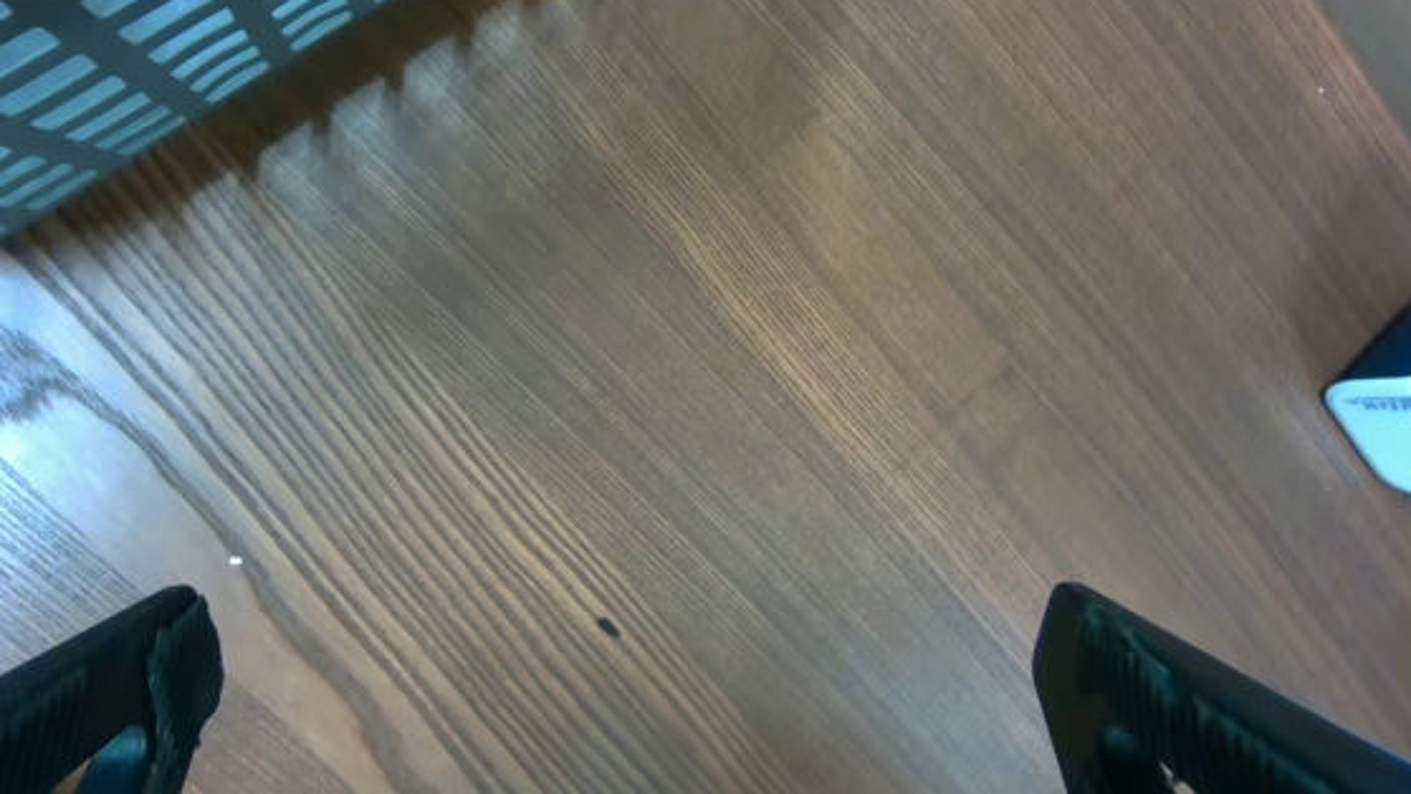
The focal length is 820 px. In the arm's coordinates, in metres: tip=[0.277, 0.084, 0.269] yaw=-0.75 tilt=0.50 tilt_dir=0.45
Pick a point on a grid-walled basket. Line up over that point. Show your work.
Grid-walled basket: pixel (51, 13)
Going straight down, the gripper lands at: (500, 417)
Gap right in the picture ~ -0.109 m
Gap up in the picture ~ 0.105 m
Picture right, in the arm's axes = (cos(yaw), sin(yaw)) = (cos(-0.75), sin(-0.75)) = (0.732, -0.682)
Picture up, in the arm's axes = (-sin(yaw), cos(yaw)) = (0.682, 0.732)
Move = gap right * picture right + gap up * picture up = -0.109 * (0.732, -0.682) + 0.105 * (0.682, 0.732) = (-0.008, 0.151) m
Target = tip + move = (0.277, 0.084) + (-0.008, 0.151) = (0.269, 0.235) m
Distance to move = sqrt((-0.008)**2 + 0.151**2) = 0.151 m
Already lined up (within 0.02 m)? 0.151 >= 0.02, so no
